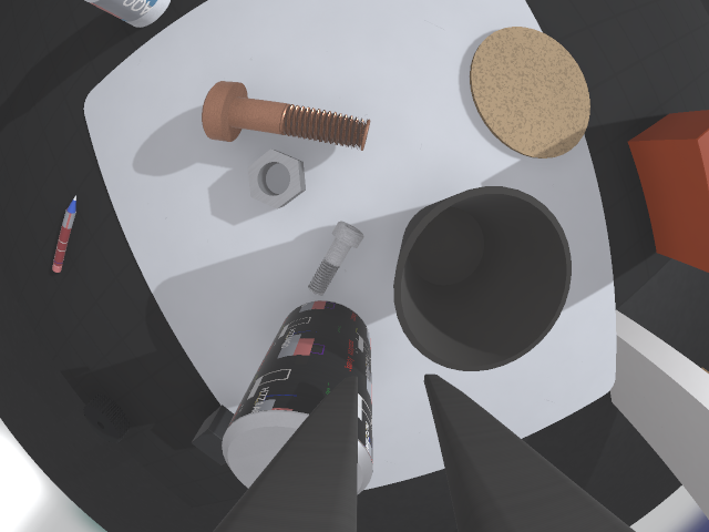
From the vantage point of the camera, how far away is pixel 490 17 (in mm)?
165

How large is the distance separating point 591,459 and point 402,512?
1.244m

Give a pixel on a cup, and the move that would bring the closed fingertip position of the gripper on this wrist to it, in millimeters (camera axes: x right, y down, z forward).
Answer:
[481, 277], offset (70, -31, 95)

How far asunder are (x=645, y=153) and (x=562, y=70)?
0.093 metres

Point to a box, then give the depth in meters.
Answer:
(677, 184), 0.147 meters

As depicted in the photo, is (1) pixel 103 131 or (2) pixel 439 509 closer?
(1) pixel 103 131

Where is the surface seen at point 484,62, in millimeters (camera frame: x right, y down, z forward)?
(86, -134, 172)

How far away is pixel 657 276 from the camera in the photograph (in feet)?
3.542

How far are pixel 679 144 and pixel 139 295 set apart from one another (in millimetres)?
429

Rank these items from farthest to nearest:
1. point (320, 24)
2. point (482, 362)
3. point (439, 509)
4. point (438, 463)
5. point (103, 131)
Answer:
point (439, 509) > point (438, 463) > point (103, 131) > point (320, 24) > point (482, 362)

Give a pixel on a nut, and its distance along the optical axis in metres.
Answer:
[260, 178], 0.192 metres

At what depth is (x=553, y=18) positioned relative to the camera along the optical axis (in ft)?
0.527

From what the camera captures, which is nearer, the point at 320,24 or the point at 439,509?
the point at 320,24

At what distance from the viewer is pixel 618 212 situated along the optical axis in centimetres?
19.8

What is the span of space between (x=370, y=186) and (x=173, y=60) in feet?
0.583

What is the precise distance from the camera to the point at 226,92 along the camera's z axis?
0.154 m

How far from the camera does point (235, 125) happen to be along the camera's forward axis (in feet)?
0.562

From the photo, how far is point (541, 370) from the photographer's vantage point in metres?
0.235

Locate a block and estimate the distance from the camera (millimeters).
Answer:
(214,433), 222 millimeters

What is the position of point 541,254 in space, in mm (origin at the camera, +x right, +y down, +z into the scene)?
(93, -6, 143)

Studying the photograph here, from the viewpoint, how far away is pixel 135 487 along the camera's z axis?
163.6cm

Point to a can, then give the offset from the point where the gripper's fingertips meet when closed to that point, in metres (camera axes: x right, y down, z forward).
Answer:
(299, 385), offset (-0.035, 0.011, 0.022)

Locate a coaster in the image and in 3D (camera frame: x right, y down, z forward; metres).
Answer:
(530, 92), at (0.119, -0.118, 0.175)
